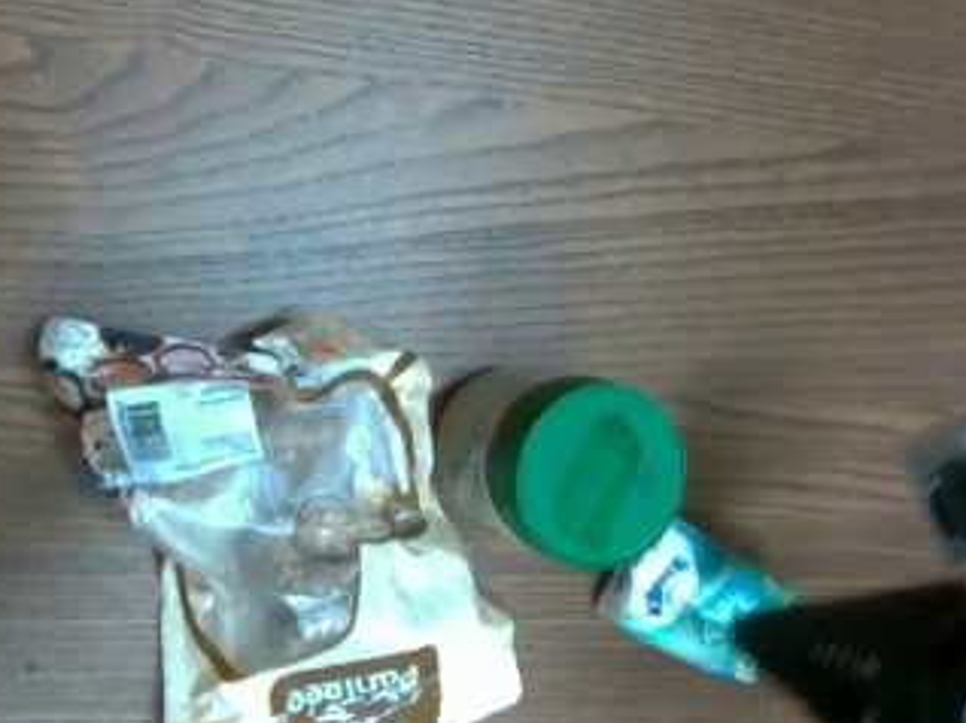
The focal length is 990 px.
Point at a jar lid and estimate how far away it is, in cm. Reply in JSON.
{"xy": [584, 451], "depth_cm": 34.1}
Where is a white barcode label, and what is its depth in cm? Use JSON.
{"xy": [180, 420], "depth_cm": 34.6}
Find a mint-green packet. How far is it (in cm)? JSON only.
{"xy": [688, 587], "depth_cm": 40.4}
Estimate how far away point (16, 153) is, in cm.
36.5
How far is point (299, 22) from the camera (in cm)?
38.6
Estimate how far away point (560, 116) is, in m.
0.42
